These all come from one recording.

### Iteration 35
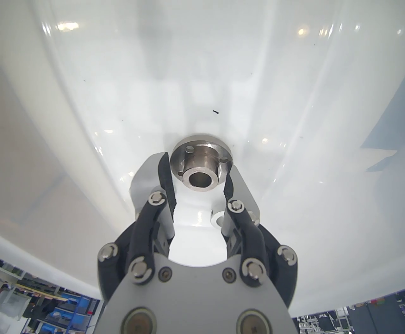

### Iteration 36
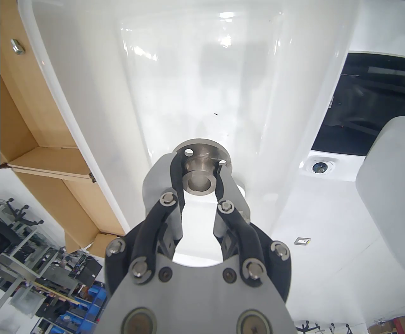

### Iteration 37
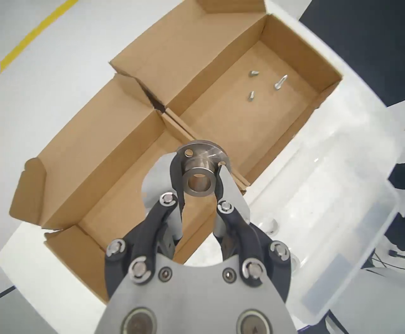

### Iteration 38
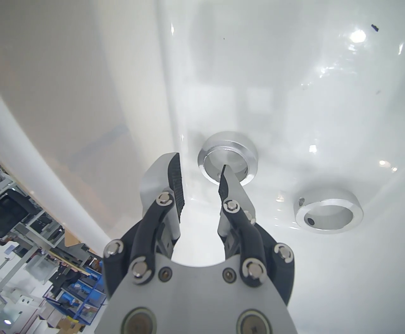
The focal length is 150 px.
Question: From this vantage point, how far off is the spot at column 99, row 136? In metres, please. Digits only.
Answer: 0.12

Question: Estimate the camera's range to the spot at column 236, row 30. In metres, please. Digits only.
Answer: 0.08

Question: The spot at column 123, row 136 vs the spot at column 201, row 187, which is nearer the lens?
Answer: spot at column 123, row 136

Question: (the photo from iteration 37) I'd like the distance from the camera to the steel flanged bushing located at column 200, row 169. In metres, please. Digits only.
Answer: 0.12

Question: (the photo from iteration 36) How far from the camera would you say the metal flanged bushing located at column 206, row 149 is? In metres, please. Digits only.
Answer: 0.12

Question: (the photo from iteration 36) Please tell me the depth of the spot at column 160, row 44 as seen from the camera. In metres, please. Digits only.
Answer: 0.16

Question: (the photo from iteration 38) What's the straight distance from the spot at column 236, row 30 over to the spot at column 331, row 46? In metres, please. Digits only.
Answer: 0.05

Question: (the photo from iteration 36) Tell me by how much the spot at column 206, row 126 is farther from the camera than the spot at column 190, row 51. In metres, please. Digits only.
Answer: 0.05

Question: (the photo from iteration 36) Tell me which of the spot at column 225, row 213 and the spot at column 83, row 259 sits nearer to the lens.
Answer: spot at column 225, row 213

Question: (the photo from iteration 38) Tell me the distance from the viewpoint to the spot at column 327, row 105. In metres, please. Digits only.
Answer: 0.09

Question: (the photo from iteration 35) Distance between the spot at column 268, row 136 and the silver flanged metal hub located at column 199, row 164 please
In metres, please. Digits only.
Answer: 0.06

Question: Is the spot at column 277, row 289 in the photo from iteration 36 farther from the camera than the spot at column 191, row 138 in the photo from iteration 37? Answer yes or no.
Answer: no

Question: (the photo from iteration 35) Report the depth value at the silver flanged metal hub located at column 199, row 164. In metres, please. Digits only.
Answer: 0.12

